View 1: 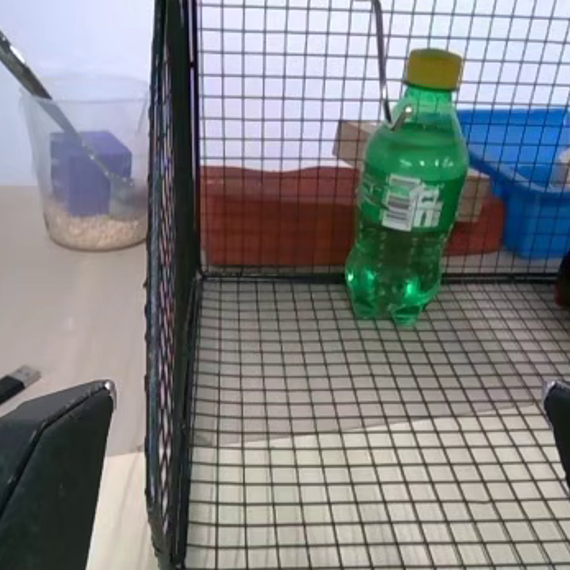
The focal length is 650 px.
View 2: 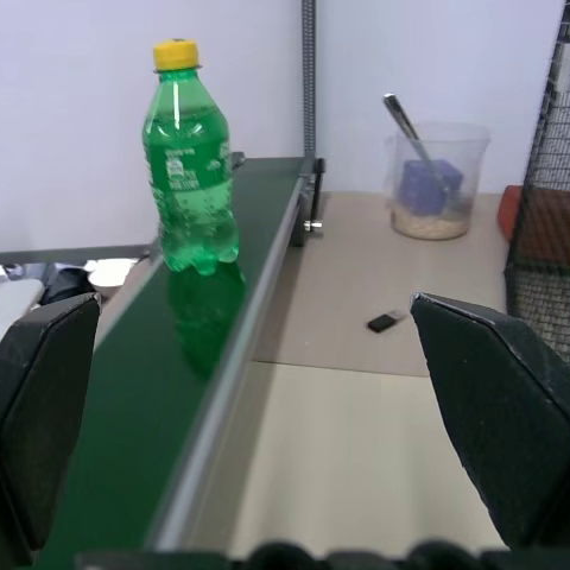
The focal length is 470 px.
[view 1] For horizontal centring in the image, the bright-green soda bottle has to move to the left.
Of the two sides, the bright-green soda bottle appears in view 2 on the left.
